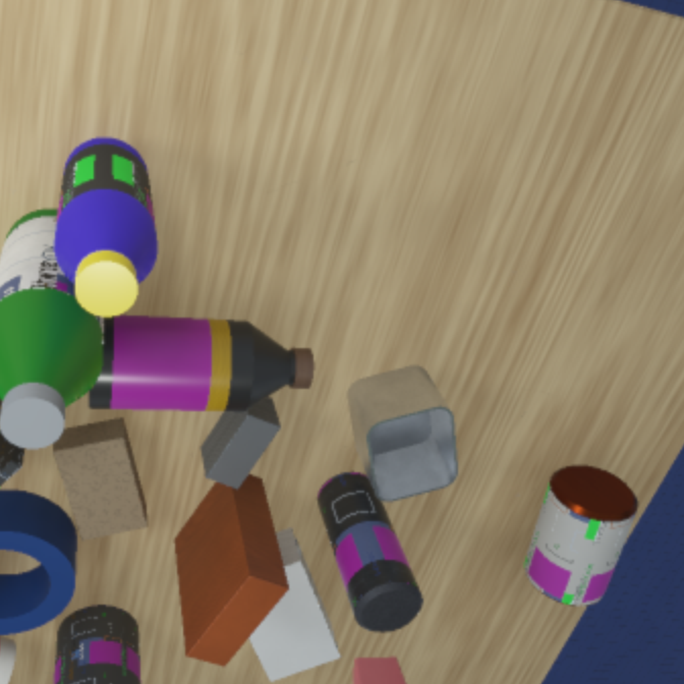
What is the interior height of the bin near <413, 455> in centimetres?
Around 5.6cm.

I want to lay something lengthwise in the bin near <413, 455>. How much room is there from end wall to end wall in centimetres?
Around 7.8cm.

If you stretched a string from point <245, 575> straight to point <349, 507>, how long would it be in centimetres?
Around 12.2cm.

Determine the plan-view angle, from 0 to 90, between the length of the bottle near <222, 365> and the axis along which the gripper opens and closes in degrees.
Around 8 degrees.

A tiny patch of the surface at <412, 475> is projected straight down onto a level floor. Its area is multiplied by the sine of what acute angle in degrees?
Around 0 degrees.

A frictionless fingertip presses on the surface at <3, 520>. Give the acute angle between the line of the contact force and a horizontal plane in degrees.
Around 1 degree.

